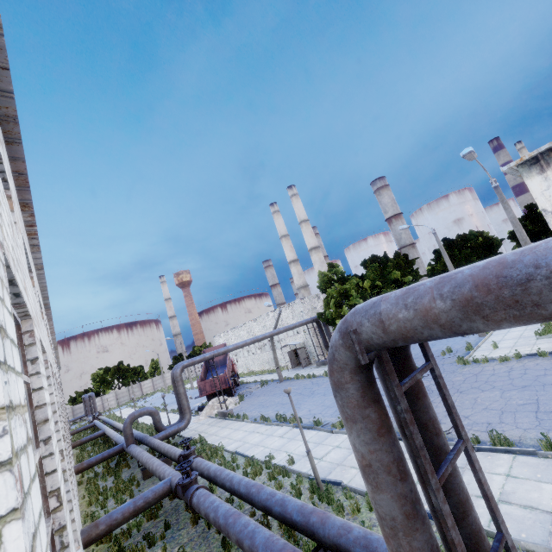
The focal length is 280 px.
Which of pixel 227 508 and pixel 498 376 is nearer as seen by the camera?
pixel 227 508

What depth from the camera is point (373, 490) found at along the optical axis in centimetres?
326

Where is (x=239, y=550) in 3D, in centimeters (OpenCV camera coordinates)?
(-102, 766, 769)

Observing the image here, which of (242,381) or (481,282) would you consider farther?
(242,381)

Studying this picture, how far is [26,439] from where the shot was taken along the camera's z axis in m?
1.98

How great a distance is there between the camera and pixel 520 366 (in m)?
13.3

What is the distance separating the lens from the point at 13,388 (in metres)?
1.84

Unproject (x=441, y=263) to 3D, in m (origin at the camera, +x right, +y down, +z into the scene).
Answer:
(21.09, -1.60, 35.25)

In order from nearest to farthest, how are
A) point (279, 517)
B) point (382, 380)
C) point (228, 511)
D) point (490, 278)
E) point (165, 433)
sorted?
point (490, 278), point (382, 380), point (279, 517), point (228, 511), point (165, 433)

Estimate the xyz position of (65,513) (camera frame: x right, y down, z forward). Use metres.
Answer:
(-3.27, 3.69, 4.28)

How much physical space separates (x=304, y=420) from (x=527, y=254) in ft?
53.3

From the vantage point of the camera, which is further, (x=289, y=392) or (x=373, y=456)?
(x=289, y=392)

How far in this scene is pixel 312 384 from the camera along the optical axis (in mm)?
23781

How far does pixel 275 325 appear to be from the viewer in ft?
94.1

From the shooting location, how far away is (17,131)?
19.0ft

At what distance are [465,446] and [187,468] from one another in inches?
380

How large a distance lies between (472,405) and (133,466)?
65.9 feet

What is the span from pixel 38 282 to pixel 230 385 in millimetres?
20518

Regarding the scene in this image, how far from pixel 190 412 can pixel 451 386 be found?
17.1m

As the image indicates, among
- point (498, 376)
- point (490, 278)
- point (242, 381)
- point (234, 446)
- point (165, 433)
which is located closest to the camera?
point (490, 278)

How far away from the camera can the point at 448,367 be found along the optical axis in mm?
16484

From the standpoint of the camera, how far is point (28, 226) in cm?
884

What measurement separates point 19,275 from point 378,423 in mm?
5093
